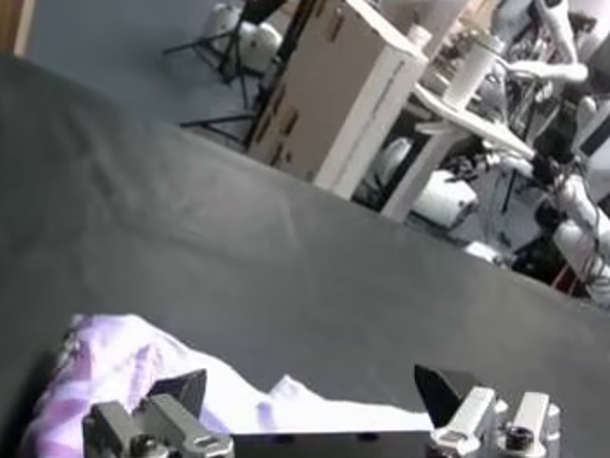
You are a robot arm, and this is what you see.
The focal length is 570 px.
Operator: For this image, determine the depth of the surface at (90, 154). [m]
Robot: 0.465 m from the camera.
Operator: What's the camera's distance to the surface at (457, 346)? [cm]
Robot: Somewhere near 50.9 cm.
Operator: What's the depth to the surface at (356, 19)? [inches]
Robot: Roughly 57.1 in from the viewpoint.
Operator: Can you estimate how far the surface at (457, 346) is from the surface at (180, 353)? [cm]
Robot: 30.3 cm
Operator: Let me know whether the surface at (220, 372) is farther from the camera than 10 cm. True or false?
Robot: true
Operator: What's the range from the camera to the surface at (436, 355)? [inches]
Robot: Roughly 18.9 in from the viewpoint.
